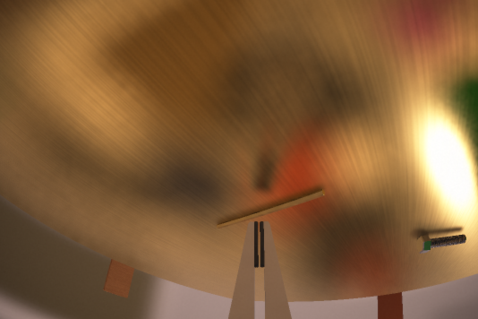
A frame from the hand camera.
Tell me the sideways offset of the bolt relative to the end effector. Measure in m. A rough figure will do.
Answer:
right 0.14 meters
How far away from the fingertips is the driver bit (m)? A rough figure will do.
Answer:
0.01 meters
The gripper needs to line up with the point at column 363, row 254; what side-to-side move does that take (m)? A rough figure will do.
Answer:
right 0.10 meters
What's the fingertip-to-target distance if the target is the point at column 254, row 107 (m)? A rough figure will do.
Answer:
0.07 meters
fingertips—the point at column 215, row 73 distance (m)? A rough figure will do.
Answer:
0.08 meters
